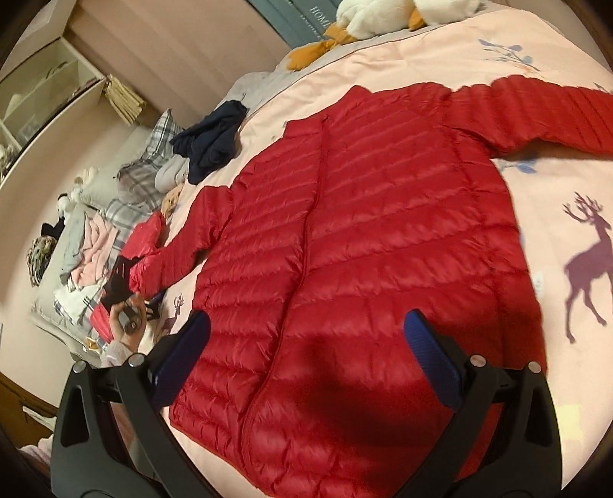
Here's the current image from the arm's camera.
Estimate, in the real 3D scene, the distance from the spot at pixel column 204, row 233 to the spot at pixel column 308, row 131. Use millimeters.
Close to 266 millimeters.
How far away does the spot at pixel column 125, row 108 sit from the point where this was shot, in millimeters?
Maybe 1090 millimeters.
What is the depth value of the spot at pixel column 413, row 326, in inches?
About 3.9 inches from the camera.
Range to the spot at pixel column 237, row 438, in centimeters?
13.0 centimeters or so.
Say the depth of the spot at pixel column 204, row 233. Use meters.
Maybe 0.402 meters.
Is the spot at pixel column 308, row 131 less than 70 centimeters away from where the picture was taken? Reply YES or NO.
YES
